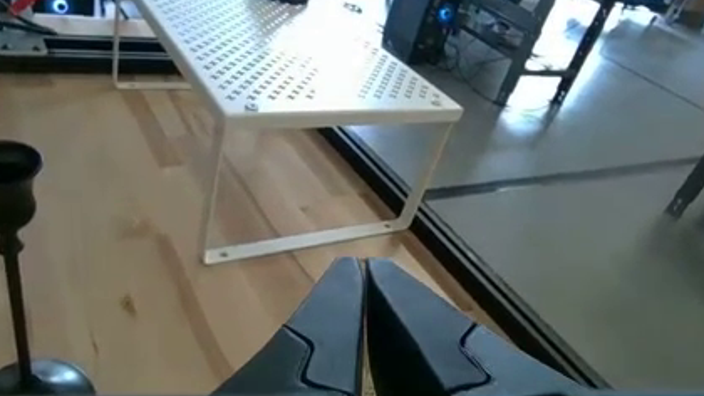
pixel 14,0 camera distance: 629 mm
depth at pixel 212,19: 489 mm
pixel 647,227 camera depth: 2600 mm
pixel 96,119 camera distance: 552 mm
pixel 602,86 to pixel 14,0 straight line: 4450 mm
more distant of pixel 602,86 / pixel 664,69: pixel 664,69
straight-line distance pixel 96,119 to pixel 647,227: 2630 mm
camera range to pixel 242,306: 403 mm
